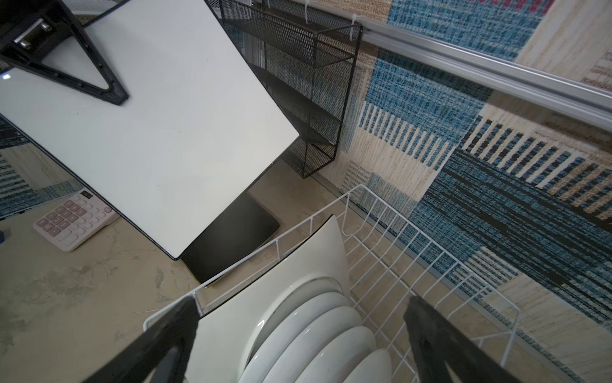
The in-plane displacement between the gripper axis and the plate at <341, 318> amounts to 47 millimetres right and 154 millimetres down.
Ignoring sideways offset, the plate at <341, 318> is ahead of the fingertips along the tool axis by 100 millimetres.
